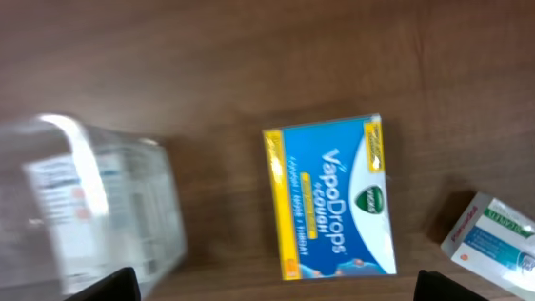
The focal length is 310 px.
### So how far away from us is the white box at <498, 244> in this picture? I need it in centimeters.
20.1

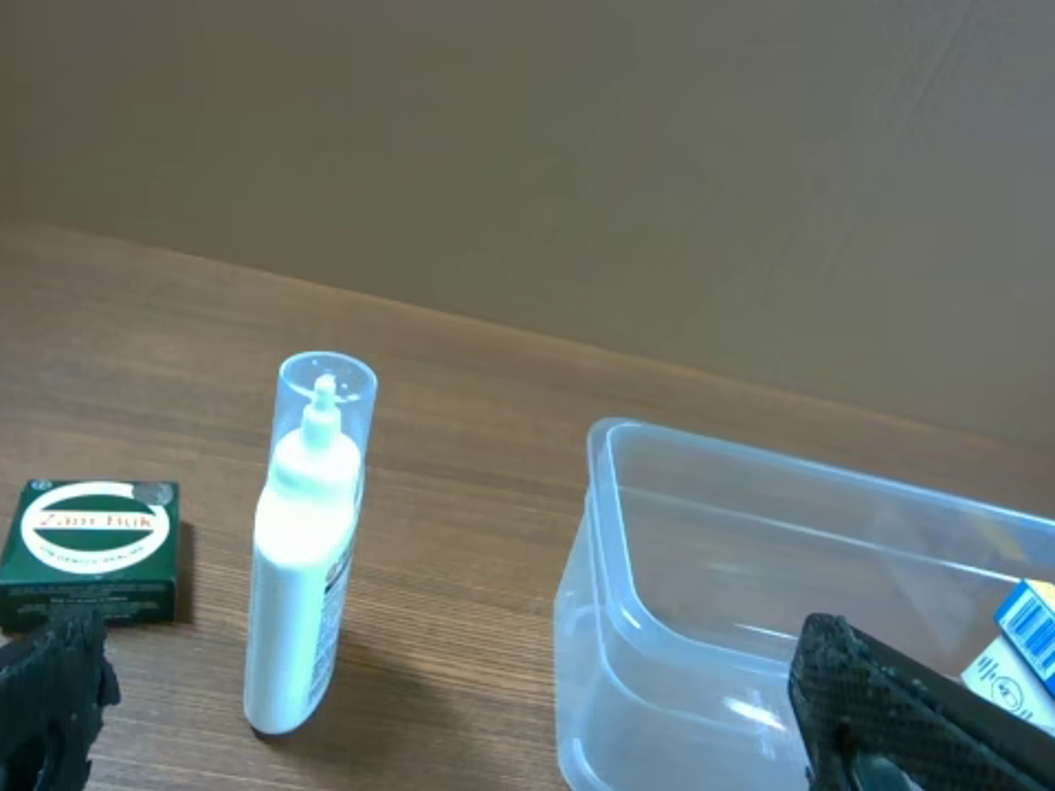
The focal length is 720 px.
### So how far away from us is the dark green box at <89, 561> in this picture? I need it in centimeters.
27.5

